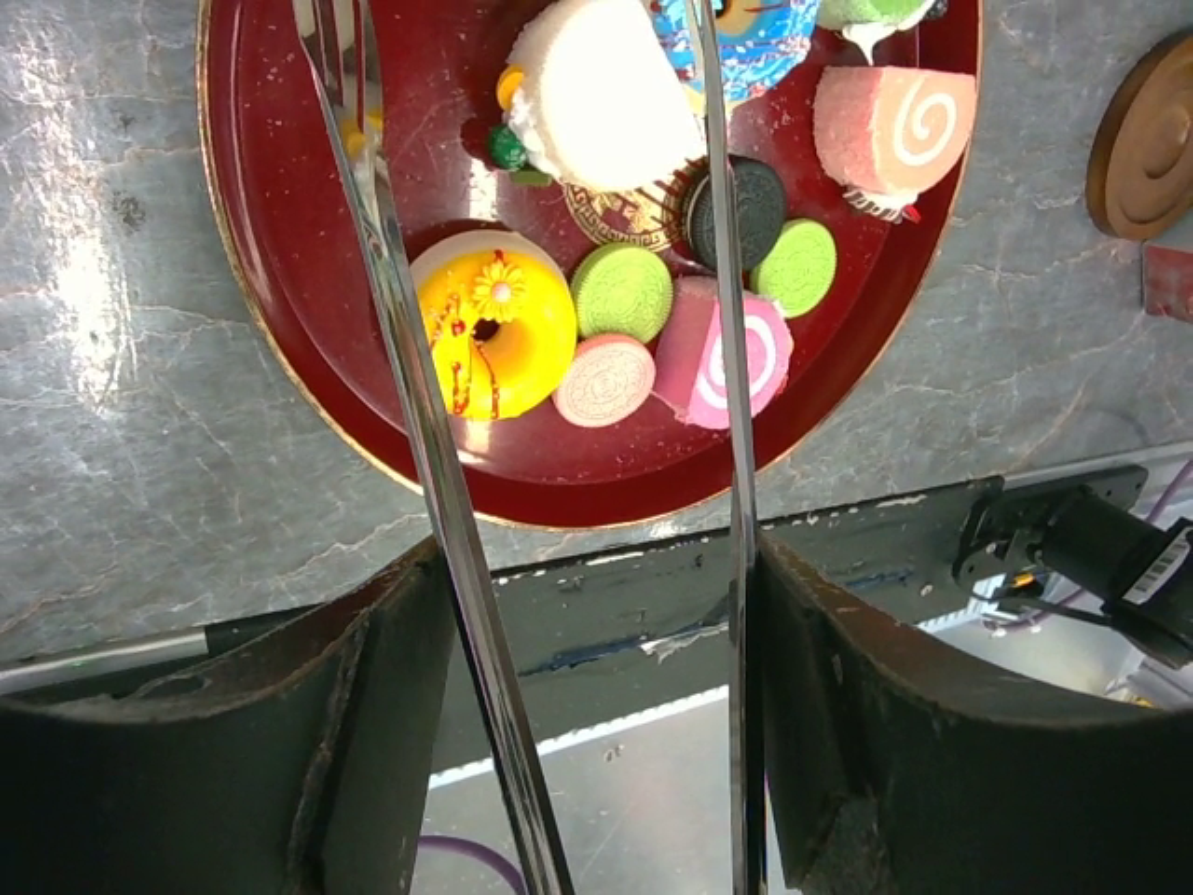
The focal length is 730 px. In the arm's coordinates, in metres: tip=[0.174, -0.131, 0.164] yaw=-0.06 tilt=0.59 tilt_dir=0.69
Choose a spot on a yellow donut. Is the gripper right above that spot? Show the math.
Yellow donut: at (487, 278)
Going straight down, the gripper lands at: (441, 359)
Offset right in the picture ≈ 0.017 m
Offset up in the picture ≈ 0.026 m
Picture right, in the arm's axes = (cos(yaw), sin(yaw)) = (cos(-0.06), sin(-0.06)) = (0.998, -0.060)
Picture up, in the arm's axes = (-sin(yaw), cos(yaw)) = (0.060, 0.998)
Move = offset right · picture right + offset up · picture up = 0.017 · (0.998, -0.060) + 0.026 · (0.060, 0.998) = (0.019, 0.025) m
New position = tip + move = (0.174, -0.131) + (0.019, 0.025) = (0.193, -0.106) m
Distance to move = √(0.019² + 0.025²) = 0.031 m
Lined up (within 0.02 m)? 0.031 ≥ 0.02, so no
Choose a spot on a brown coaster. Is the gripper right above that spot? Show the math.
Brown coaster: at (1141, 159)
Going straight down, the gripper lands at: (441, 359)
Offset right in the picture ≈ 0.410 m
Offset up in the picture ≈ 0.044 m
Picture right, in the arm's axes = (cos(yaw), sin(yaw)) = (cos(-0.06), sin(-0.06)) = (0.998, -0.060)
Picture up, in the arm's axes = (-sin(yaw), cos(yaw)) = (0.060, 0.998)
Move = offset right · picture right + offset up · picture up = 0.410 · (0.998, -0.060) + 0.044 · (0.060, 0.998) = (0.412, 0.019) m
New position = tip + move = (0.174, -0.131) + (0.412, 0.019) = (0.586, -0.112) m
Distance to move = √(0.412² + 0.019²) = 0.412 m
Lined up (within 0.02 m)? 0.412 ≥ 0.02, so no
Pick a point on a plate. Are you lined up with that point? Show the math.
Plate: at (535, 470)
Going straight down, the gripper lands at: (441, 359)
Offset right in the picture ≈ 0.043 m
Offset up in the picture ≈ -0.070 m
Picture right, in the arm's axes = (cos(yaw), sin(yaw)) = (cos(-0.06), sin(-0.06)) = (0.998, -0.060)
Picture up, in the arm's axes = (-sin(yaw), cos(yaw)) = (0.060, 0.998)
Move = offset right · picture right + offset up · picture up = 0.043 · (0.998, -0.060) + (-0.070) · (0.060, 0.998) = (0.039, -0.072) m
New position = tip + move = (0.174, -0.131) + (0.039, -0.072) = (0.213, -0.203) m
Distance to move = √(0.039² + (-0.072)²) = 0.082 m
Lined up (within 0.02 m)? 0.082 ≥ 0.02, so no
